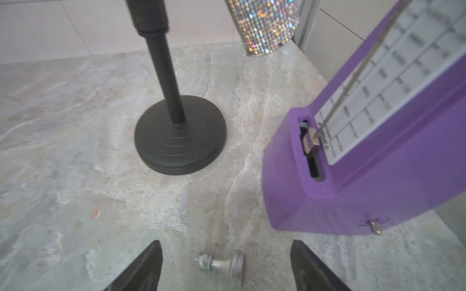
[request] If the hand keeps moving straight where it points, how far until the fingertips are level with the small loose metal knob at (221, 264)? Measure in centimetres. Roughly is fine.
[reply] Still 2 centimetres.
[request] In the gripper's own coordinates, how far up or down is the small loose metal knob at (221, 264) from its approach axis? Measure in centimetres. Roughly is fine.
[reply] For the arm to point straight at the small loose metal knob at (221, 264), its up/down shift in the tool frame is 5 centimetres down.
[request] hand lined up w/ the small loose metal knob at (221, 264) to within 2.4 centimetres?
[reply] No.
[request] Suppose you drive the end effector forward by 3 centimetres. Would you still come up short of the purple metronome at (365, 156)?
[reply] No.
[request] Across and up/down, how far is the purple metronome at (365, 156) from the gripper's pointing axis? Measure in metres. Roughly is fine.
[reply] Aligning the claw with the purple metronome at (365, 156) in the tool frame takes 0.07 metres to the right and 0.05 metres up.
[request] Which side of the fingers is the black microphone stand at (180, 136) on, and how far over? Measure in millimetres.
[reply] Roughly 57 millimetres to the left.
